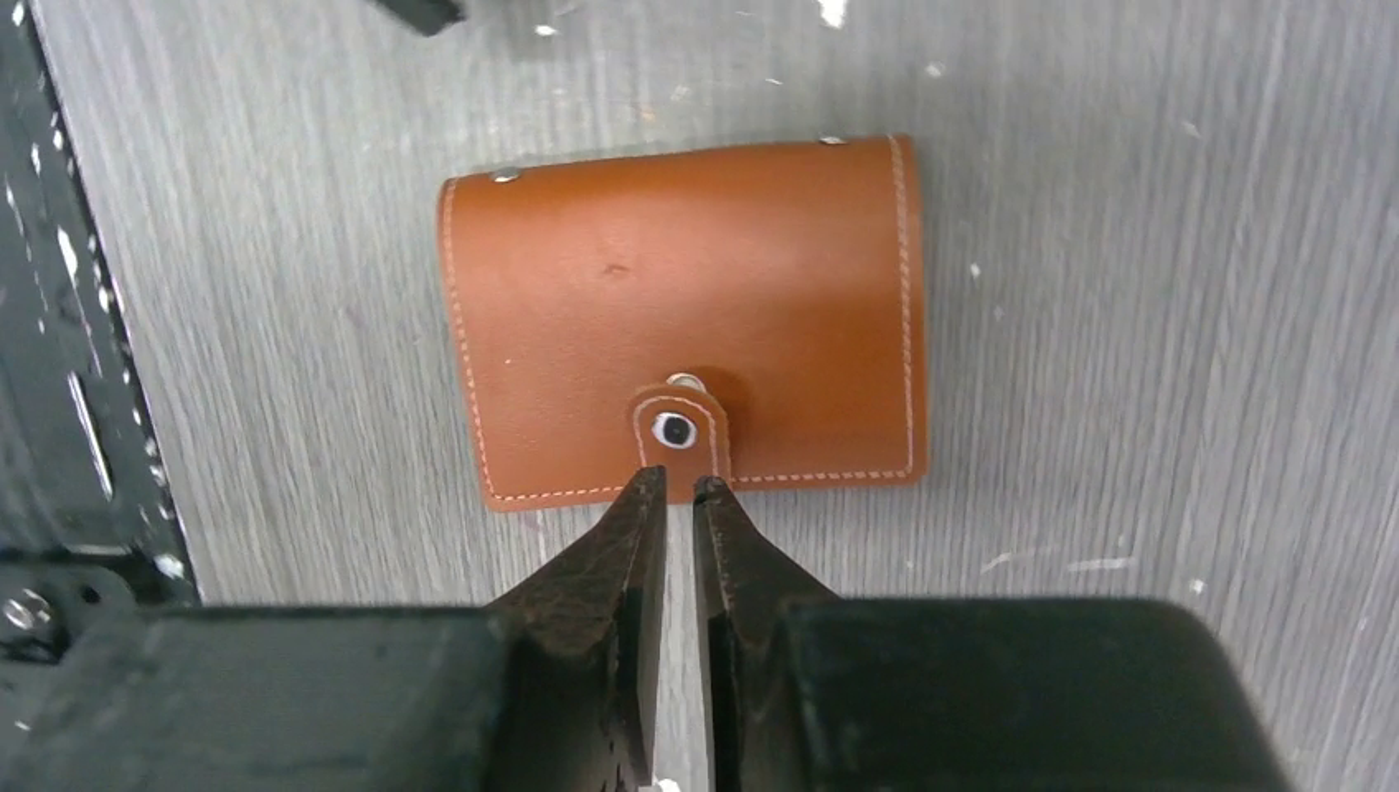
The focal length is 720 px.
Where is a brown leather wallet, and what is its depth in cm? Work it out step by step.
Position in the image: (687, 287)
Opposite edges: (459, 344), (923, 306)
Size in pixels = sqrt((923 - 459)^2 + (344 - 306)^2) = 466 px
Physical size: about 10.2 cm
Distance = focal length * physical size / size in pixels = 720 * 10.2 / 466 = 15.8 cm
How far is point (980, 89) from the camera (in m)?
0.15
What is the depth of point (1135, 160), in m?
0.15
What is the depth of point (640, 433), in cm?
15.6
